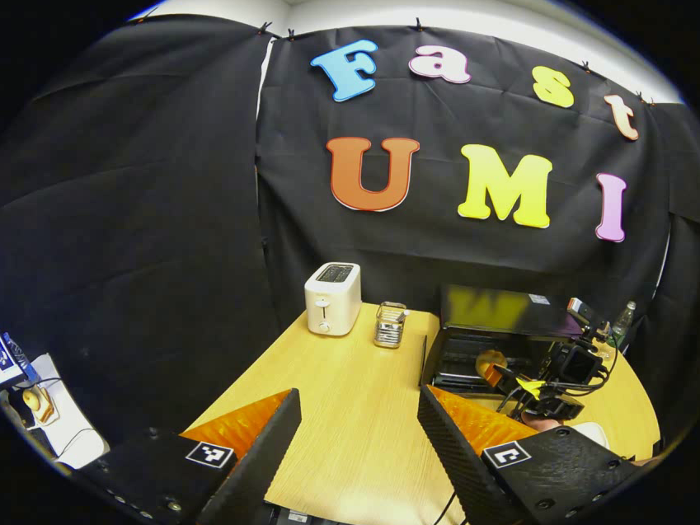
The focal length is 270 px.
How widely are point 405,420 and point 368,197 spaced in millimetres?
730

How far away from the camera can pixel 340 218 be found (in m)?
0.884

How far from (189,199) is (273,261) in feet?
1.422

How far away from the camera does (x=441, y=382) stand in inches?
17.58

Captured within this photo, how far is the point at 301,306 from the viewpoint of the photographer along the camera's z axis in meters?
1.026

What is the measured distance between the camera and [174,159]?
0.566m

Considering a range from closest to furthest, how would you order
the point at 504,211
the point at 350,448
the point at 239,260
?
the point at 350,448 → the point at 504,211 → the point at 239,260

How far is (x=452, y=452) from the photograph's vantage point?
75mm

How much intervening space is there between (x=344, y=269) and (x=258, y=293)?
1.303 feet

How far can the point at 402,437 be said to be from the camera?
34.3cm

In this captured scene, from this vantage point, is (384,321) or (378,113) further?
(378,113)

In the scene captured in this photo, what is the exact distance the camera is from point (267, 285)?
989 millimetres

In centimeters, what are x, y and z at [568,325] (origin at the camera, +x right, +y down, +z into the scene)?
(42.1, 13.1, 36.6)

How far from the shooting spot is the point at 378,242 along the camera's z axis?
0.872 metres

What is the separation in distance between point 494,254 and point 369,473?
0.764 m

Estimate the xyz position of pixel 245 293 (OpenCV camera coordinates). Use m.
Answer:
(-0.382, 0.123, 0.900)

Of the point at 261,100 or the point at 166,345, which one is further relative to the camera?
the point at 261,100

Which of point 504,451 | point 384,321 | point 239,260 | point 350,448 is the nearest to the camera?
point 504,451

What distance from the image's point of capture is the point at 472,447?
0.067 meters

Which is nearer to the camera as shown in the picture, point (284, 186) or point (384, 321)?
point (384, 321)

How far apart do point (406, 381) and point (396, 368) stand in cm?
4.9

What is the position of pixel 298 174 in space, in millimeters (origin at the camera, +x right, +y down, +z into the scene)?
(-179, -348, 856)

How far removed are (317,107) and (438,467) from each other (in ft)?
3.761
